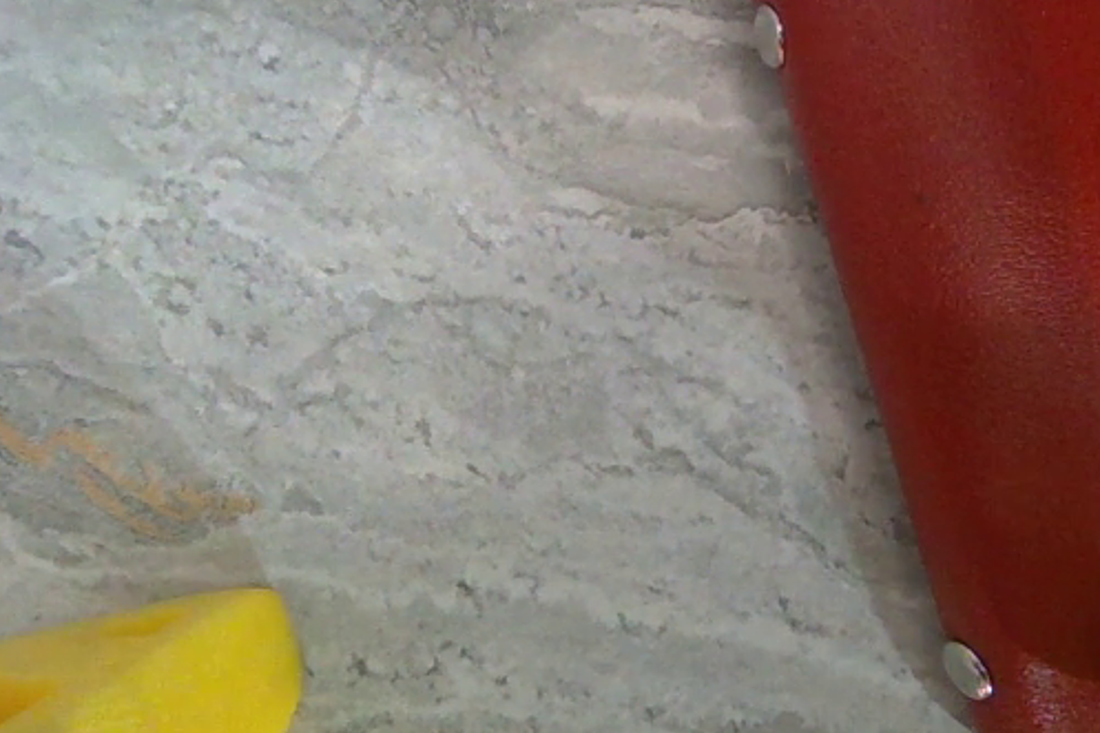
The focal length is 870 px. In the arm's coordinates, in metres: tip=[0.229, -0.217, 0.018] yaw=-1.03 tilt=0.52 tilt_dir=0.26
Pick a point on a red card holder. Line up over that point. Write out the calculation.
Red card holder: at (1072, 3)
Where the gripper would land: (685, 614)
Gap right in the image ~ 0.036 m
Gap up in the image ~ 0.064 m
Image right, in the arm's axes = (cos(yaw), sin(yaw)) = (cos(-1.03), sin(-1.03)) = (0.515, -0.857)
Image up, in the arm's axes = (-sin(yaw), cos(yaw)) = (0.857, 0.515)
Move = gap right * image right + gap up * image up = 0.036 * (0.515, -0.857) + 0.064 * (0.857, 0.515) = (0.073, 0.002) m
New position = tip + move = (0.229, -0.217) + (0.073, 0.002) = (0.302, -0.215) m
Length of the move = sqrt(0.073**2 + 0.002**2) = 0.073 m
Lined up before moving (within 0.02 m)? 0.073 >= 0.02, so no
